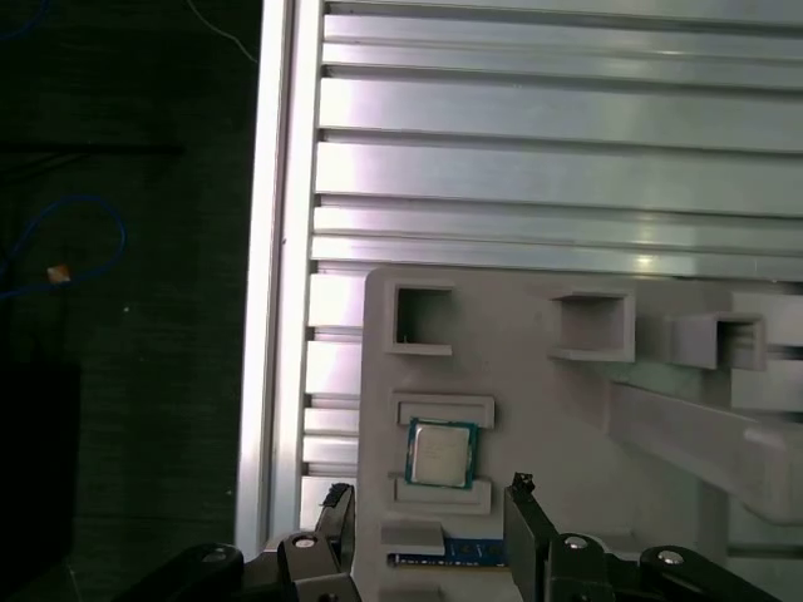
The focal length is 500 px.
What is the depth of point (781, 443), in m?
0.152
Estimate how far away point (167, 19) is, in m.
1.170
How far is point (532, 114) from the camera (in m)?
0.301
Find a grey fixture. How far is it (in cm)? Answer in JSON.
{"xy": [565, 413], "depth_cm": 28.9}
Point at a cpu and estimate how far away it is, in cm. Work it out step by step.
Location: (441, 454)
Edges: (407, 450), (475, 456)
Size in pixels = sqrt((475 - 407)^2 + (456 - 450)^2) = 68 px
Physical size: about 3.8 cm
Distance = focal length * physical size / size in pixels = 500 * 3.8 / 68 = 27.9 cm
